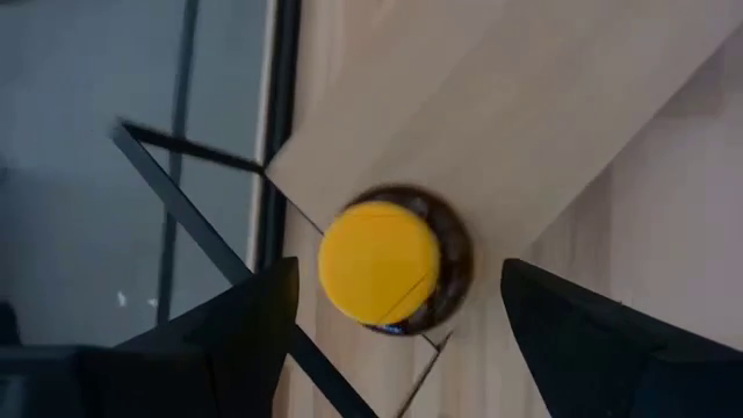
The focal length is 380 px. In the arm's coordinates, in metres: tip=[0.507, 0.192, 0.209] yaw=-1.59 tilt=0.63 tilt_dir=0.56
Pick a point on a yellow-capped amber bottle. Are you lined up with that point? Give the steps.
Yellow-capped amber bottle: at (389, 260)
Where the gripper would land if lowered straight down: (431, 277)
Error right in the picture ≈ -0.014 m
Error up in the picture ≈ 0.006 m
Picture right, in the arm's axes = (cos(yaw), sin(yaw)) = (cos(-1.59), sin(-1.59)) = (-0.019, -1.000)
Picture up, in the arm's axes = (-sin(yaw), cos(yaw)) = (1.000, -0.019)
Move = error right · picture right + error up · picture up = -0.014 · (-0.019, -1.000) + 0.006 · (1.000, -0.019) = (0.006, 0.014) m
Goal = tip + move = (0.507, 0.192) + (0.006, 0.014) = (0.513, 0.206) m
Length of the move = √(0.006² + 0.014²) = 0.015 m
Lined up (within 0.02 m)? 0.015 < 0.02, so yes
